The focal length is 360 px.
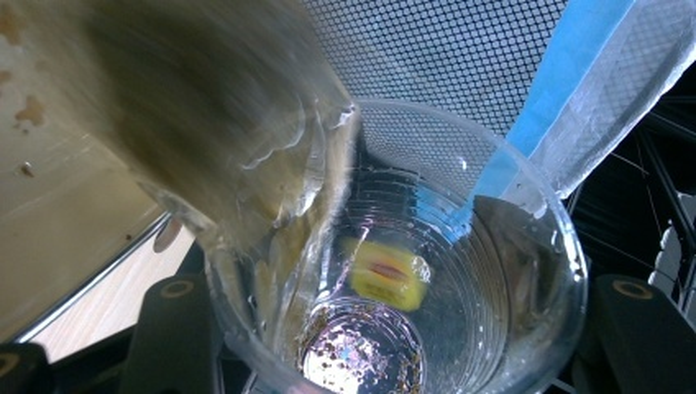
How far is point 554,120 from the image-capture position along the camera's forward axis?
0.163 metres

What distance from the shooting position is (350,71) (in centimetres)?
21.5

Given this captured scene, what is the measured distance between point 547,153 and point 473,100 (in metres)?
0.045

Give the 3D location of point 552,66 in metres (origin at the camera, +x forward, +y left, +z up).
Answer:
(0.157, -0.091, 0.058)

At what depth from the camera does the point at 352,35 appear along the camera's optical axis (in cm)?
20.2

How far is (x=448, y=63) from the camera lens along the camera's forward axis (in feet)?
0.606

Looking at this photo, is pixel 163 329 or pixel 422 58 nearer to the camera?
pixel 163 329

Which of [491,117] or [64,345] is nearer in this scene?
[491,117]

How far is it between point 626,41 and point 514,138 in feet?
0.188

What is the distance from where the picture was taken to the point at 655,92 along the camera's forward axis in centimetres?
15.5

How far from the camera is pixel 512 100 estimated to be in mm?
177

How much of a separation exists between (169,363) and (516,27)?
7.40 inches

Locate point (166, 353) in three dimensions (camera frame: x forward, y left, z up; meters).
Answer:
(0.053, 0.027, -0.024)

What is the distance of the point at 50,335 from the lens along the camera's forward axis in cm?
30.4

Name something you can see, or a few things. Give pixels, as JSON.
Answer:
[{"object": "cup", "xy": [458, 271]}]

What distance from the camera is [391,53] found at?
0.197m

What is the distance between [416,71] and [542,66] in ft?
0.203
